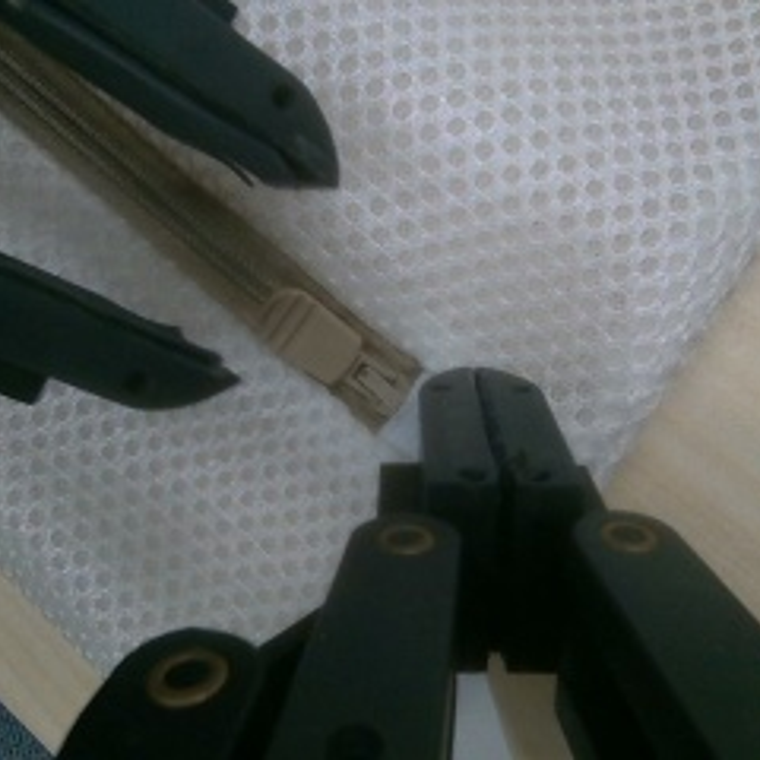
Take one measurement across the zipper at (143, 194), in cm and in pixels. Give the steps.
Actual span ≈ 1.3 cm
Edge pixels: (124, 217), (171, 162)
Span in pixels = √((171 - 124)² + (217 - 162)²) = 72 px
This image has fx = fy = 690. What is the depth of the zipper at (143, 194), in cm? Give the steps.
Depth = focal length × actual span / span in pixels = 690 × 1.3 / 72 = 12.5 cm
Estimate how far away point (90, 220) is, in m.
0.125
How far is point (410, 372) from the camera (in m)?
0.114
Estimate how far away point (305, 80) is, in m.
0.119
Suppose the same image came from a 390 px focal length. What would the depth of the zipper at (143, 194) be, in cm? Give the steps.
Depth = focal length × actual span / span in pixels = 390 × 1.3 / 72 = 7.0 cm
